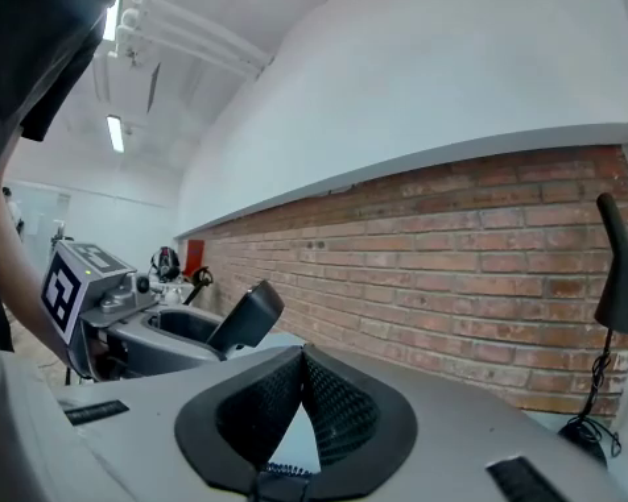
Comparing how far the spot at pixel (x=186, y=381) and the spot at pixel (x=240, y=161) are from the camera, the nearer is the spot at pixel (x=186, y=381).
From the viewpoint of this photo, the spot at pixel (x=144, y=218) is 3.23 m away.
The spot at pixel (x=330, y=327) has a depth from the camera of 0.77 m.
